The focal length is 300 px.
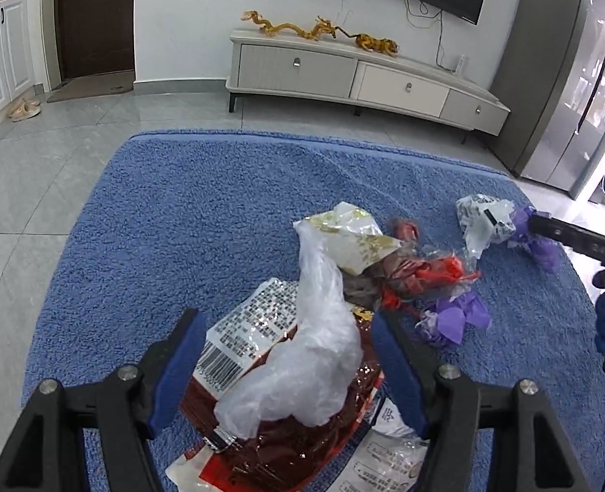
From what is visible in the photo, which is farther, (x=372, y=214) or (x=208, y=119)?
(x=208, y=119)

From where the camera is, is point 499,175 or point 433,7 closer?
point 499,175

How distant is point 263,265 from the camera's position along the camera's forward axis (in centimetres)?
21.3

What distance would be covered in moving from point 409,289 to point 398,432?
0.092 metres

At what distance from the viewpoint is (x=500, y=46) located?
1.409m

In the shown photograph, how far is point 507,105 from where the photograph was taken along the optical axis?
1559mm

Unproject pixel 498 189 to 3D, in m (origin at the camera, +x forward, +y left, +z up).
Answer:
(0.380, -0.304, 0.083)

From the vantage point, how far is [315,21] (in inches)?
50.36

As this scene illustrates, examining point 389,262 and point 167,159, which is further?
point 167,159

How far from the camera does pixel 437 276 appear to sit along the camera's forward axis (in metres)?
0.185

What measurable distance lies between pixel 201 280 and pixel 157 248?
0.151 ft

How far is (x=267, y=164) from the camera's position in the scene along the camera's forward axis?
29.5 centimetres

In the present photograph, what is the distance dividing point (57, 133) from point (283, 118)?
1.262m

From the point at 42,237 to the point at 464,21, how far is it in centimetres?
247.2

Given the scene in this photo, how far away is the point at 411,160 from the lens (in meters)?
0.365

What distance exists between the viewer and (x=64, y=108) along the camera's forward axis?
1.272 meters

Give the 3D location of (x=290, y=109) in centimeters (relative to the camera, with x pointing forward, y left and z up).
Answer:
(152.3, 6.1, 75.5)

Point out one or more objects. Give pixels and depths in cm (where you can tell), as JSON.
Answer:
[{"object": "clear plastic bag", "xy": [308, 358]}, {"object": "blue rug", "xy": [197, 218], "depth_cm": 23.0}]
